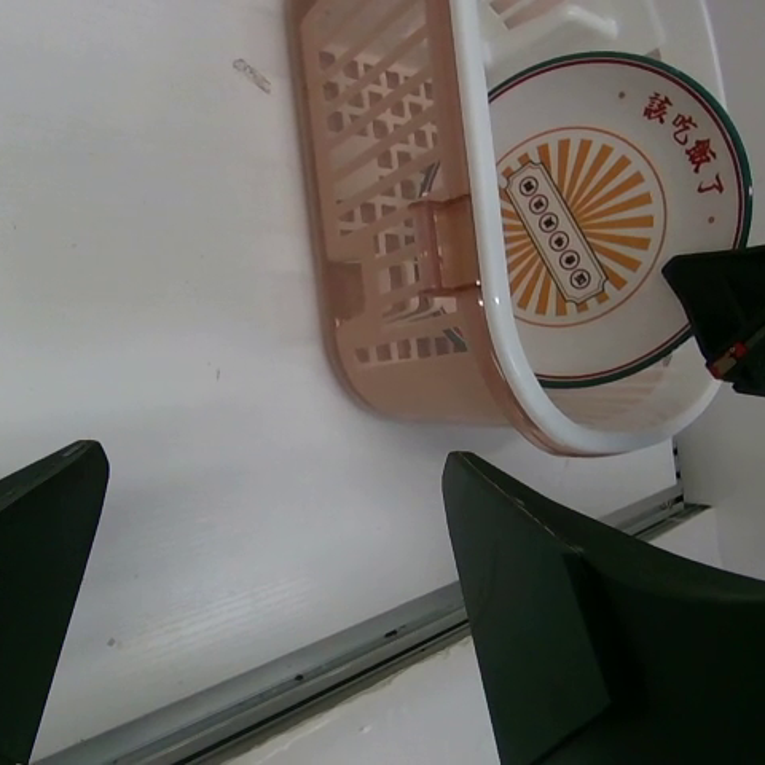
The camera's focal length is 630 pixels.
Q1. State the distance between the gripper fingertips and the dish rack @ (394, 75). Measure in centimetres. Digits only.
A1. 27.7

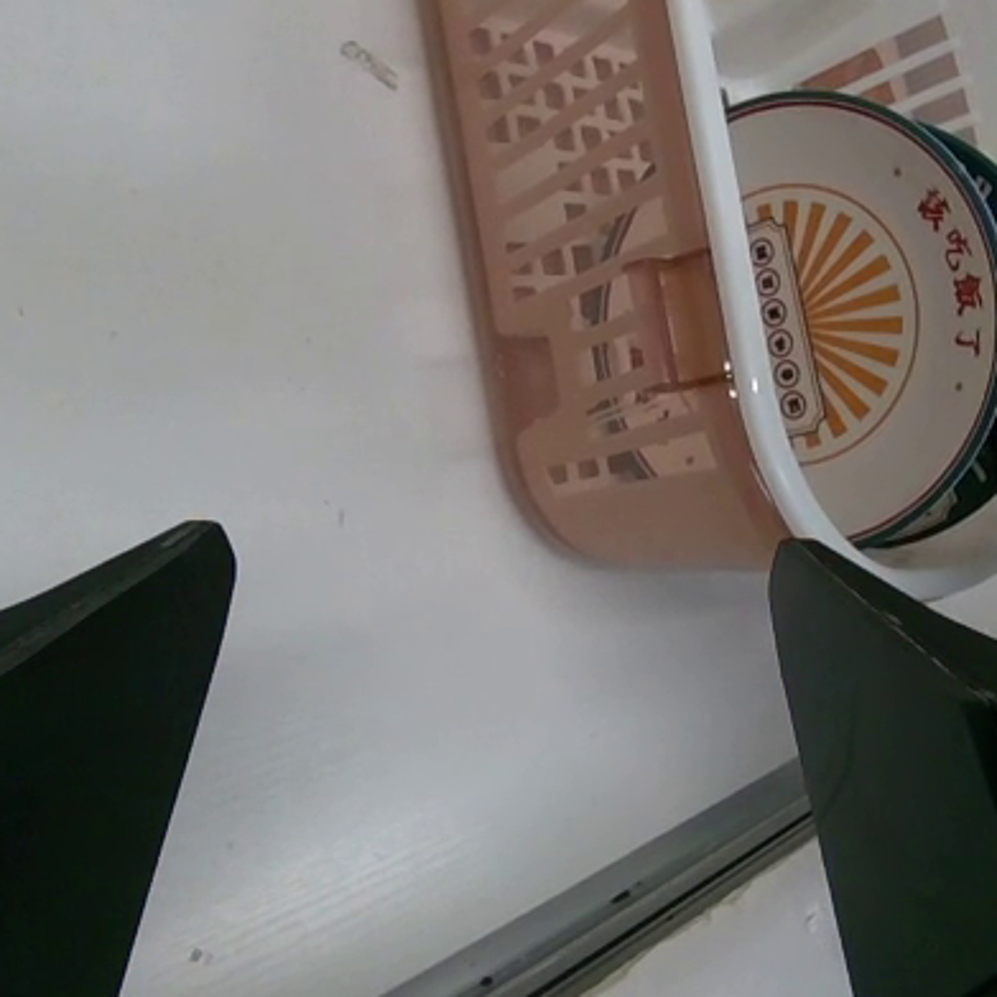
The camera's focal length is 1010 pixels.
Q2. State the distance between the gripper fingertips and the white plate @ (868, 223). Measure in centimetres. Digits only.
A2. 31.4

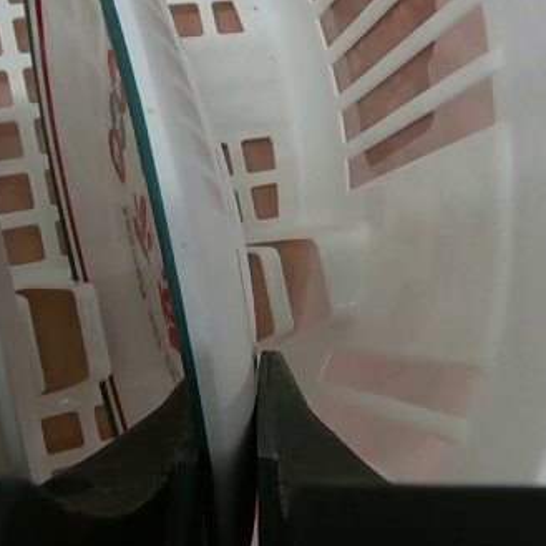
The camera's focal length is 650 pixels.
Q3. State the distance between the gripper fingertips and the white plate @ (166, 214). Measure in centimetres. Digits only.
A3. 7.0

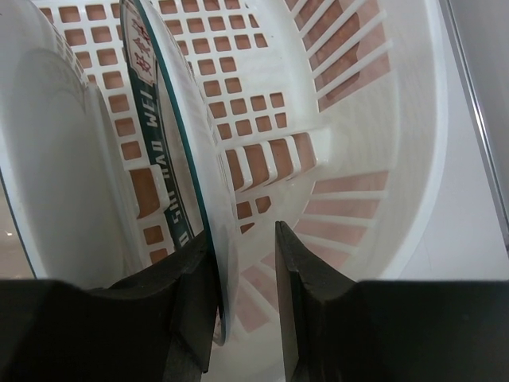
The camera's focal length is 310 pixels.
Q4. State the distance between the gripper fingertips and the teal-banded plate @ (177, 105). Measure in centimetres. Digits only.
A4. 7.1

